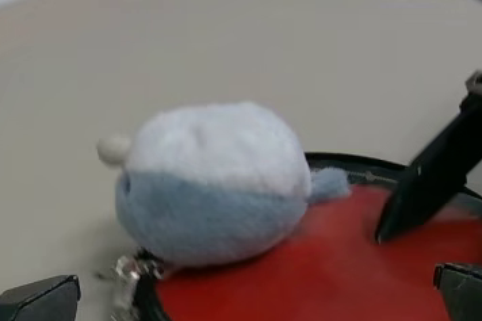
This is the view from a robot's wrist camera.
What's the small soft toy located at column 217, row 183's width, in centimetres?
7.7 centimetres

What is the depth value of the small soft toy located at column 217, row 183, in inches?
7.7 inches

